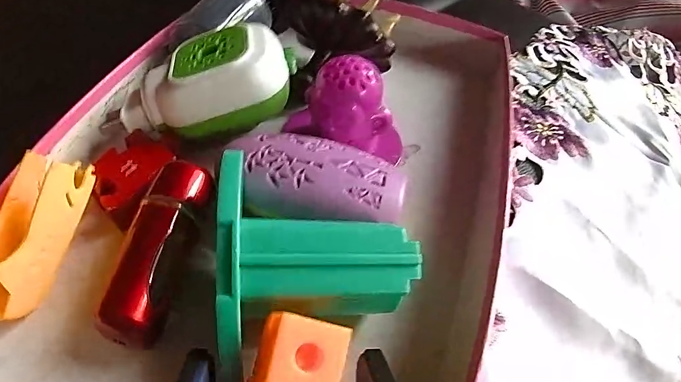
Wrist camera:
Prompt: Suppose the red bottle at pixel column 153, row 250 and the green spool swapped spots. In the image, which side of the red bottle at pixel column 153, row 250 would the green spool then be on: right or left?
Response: left

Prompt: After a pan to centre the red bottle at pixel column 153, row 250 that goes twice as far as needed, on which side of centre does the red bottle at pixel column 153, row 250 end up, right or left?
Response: right

